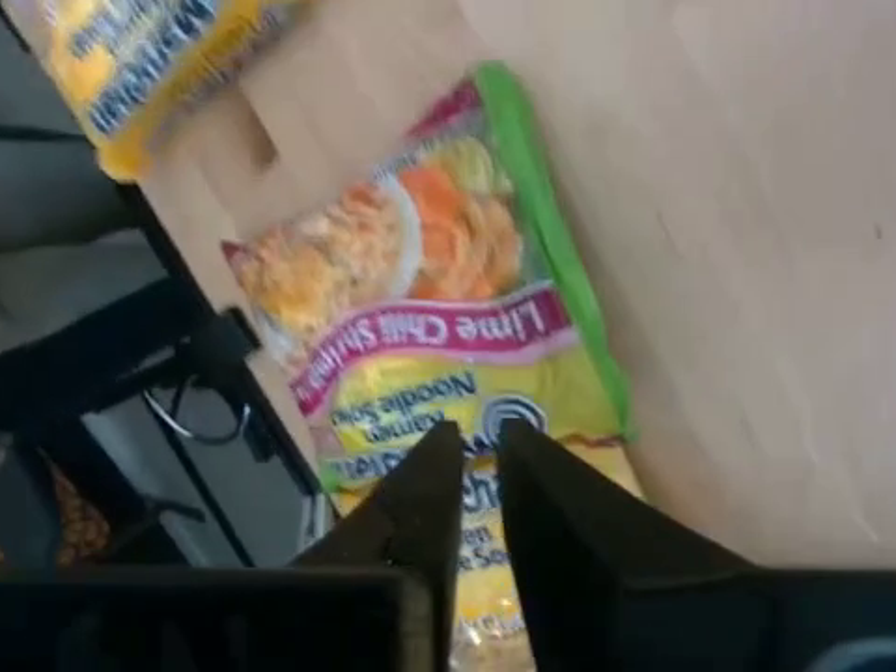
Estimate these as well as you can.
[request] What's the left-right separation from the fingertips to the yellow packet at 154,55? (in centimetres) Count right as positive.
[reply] -10.5
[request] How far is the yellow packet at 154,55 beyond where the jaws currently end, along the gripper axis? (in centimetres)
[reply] 14.2
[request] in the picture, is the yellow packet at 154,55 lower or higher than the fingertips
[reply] higher
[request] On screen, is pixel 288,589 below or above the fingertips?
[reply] below
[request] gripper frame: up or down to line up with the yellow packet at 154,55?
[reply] up
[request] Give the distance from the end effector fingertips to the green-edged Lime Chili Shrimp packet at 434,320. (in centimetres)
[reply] 8.2
